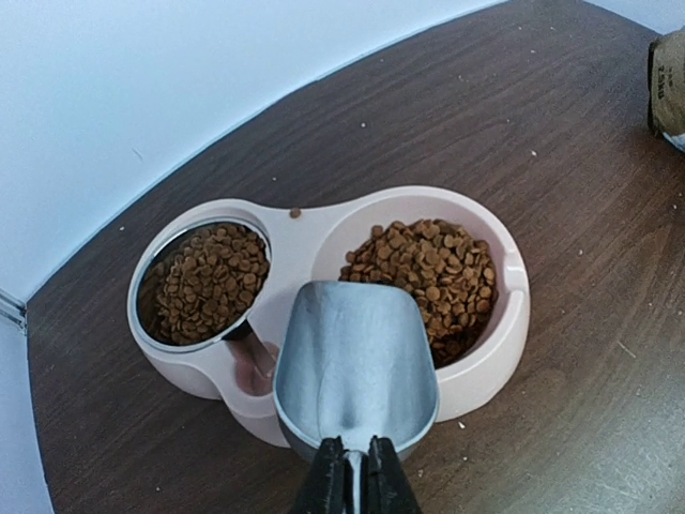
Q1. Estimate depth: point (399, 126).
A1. 0.354 metres.

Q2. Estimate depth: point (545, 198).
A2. 0.274 metres.

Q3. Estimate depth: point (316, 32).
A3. 0.415 metres.

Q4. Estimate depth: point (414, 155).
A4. 0.328 metres.

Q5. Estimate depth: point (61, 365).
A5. 0.296 metres.

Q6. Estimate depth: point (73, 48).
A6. 0.259 metres.

